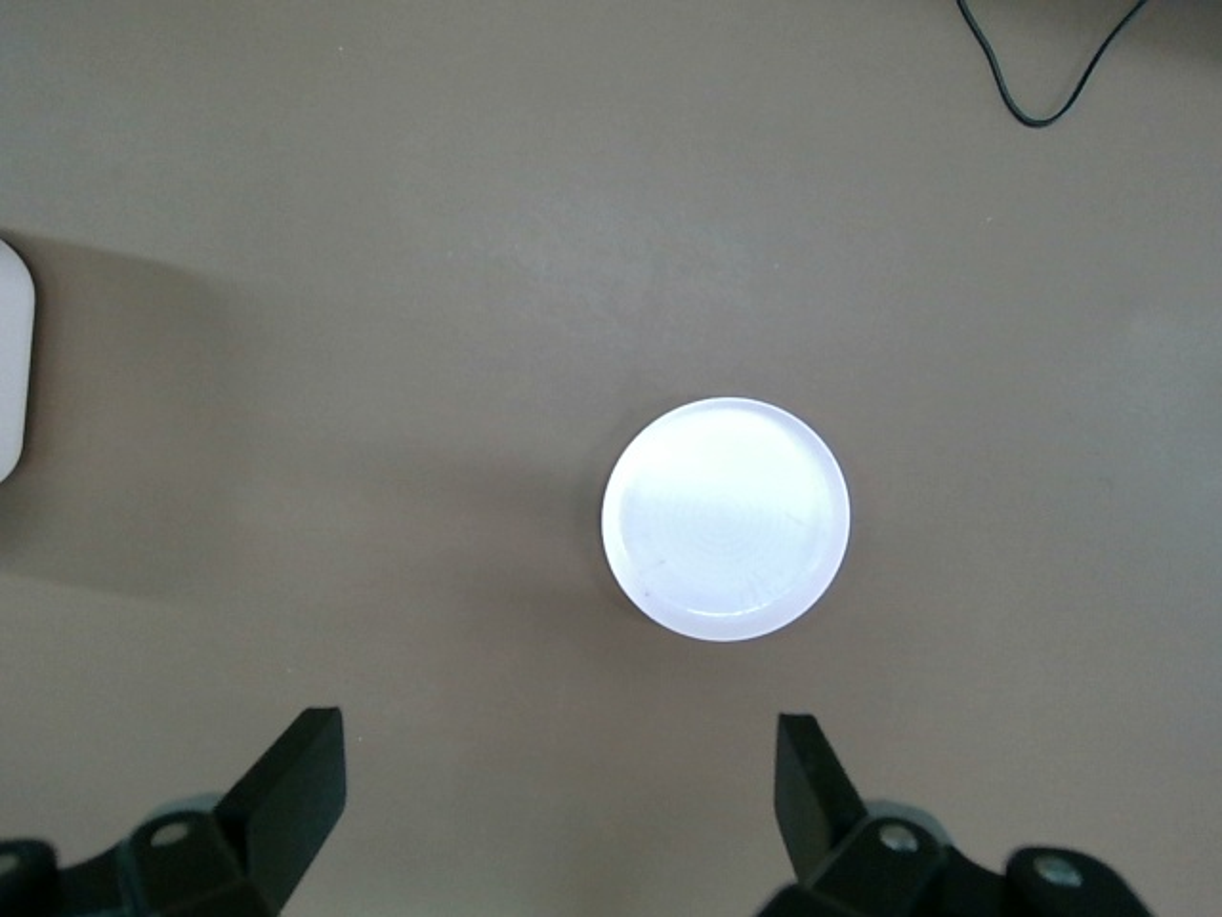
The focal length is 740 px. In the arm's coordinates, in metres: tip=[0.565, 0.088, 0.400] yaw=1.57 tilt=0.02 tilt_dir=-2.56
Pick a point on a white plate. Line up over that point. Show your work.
White plate: at (726, 518)
Spot straight below the gripper: (601, 485)
Offset right in the image ~ 0.095 m
Offset up in the image ~ -0.026 m
Image right, in the arm's axes = (cos(yaw), sin(yaw)) = (cos(1.57), sin(1.57)) = (0.001, 1.000)
Image up, in the arm's axes = (-sin(yaw), cos(yaw)) = (-1.000, 0.001)
Move = offset right * image right + offset up * image up = 0.095 * (0.001, 1.000) + (-0.026) * (-1.000, 0.001) = (0.026, 0.095) m
Goal = tip + move = (0.565, 0.088) + (0.026, 0.095) = (0.591, 0.183) m
Length of the move = sqrt(0.026**2 + 0.095**2) = 0.098 m
Lined up already (within 0.02 m)? 0.098 >= 0.02, so no
